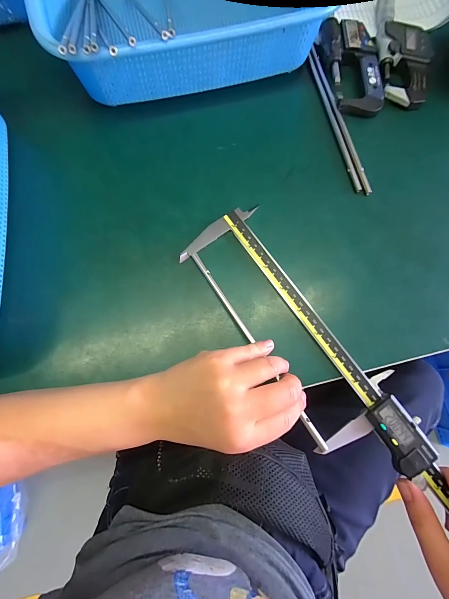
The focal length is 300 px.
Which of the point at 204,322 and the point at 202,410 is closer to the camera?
the point at 202,410

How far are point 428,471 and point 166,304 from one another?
0.263 metres

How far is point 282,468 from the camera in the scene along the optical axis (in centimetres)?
32.7

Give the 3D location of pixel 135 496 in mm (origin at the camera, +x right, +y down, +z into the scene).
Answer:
(-106, 235, 352)

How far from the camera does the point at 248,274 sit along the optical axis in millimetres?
280

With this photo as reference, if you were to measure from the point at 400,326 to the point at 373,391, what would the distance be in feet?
0.217

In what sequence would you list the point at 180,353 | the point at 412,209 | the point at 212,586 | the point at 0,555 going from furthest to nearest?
the point at 0,555 → the point at 412,209 → the point at 180,353 → the point at 212,586

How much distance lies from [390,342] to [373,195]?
14.9 centimetres

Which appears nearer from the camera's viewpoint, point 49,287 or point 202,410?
point 202,410

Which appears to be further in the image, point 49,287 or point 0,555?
point 0,555

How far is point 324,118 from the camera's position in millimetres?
314

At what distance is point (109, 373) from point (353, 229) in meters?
0.269

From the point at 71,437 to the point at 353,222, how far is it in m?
0.305

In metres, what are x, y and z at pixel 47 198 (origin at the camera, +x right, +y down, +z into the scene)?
(-0.181, -0.103, 0.302)

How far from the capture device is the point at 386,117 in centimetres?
32.2

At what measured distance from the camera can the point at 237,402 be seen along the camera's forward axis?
192 mm

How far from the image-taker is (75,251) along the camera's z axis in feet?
0.936

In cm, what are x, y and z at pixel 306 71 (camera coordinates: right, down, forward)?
(9.3, -25.7, 33.3)

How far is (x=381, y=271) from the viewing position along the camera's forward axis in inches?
11.05

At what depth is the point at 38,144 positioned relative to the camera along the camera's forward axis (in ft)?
1.075

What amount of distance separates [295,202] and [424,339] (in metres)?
0.178

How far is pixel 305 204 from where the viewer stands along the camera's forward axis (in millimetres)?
297

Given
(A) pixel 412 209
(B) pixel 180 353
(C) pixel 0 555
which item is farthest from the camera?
(C) pixel 0 555
